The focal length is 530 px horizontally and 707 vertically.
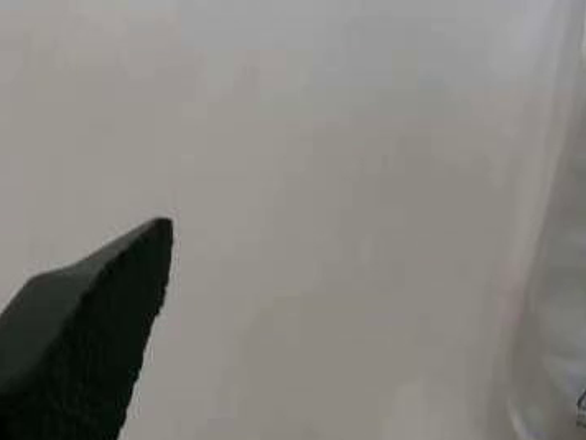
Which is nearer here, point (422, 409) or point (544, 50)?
point (544, 50)

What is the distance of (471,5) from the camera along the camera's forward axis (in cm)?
39.9

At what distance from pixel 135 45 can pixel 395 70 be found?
0.683ft

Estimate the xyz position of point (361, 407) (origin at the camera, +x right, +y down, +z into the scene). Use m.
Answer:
(0.067, 0.134, 0.502)

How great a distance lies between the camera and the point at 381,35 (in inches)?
16.25

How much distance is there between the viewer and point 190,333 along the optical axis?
50.3 centimetres

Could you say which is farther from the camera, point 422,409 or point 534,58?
point 422,409

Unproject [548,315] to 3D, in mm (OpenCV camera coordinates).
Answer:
(211, 59, 420)

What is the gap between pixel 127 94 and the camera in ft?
1.480

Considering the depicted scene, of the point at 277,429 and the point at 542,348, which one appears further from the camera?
the point at 277,429

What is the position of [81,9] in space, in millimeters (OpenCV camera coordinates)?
(-165, -125, 438)

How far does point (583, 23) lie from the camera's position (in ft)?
1.276

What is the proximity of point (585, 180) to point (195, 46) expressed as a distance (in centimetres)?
31.4

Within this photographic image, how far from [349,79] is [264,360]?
0.210 metres

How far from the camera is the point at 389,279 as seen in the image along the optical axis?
465 mm

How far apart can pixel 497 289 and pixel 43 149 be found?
403mm

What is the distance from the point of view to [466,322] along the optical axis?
46.6cm

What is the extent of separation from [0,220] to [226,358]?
0.725 feet

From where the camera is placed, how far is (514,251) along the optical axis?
1.453ft

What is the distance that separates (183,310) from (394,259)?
0.195m

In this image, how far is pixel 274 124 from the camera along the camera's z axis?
0.442 metres
